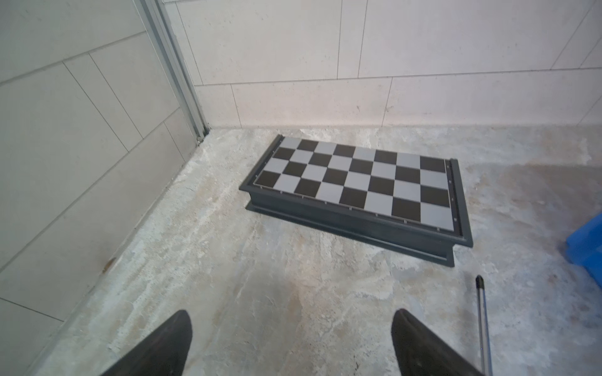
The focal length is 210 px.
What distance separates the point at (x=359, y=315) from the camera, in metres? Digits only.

0.189

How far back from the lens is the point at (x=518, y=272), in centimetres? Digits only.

20.0

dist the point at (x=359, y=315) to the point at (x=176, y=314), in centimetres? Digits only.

15.8

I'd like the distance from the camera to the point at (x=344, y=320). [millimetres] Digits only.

188

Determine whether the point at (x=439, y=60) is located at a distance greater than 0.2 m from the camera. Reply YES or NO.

YES

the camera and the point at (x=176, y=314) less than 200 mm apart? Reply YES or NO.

YES

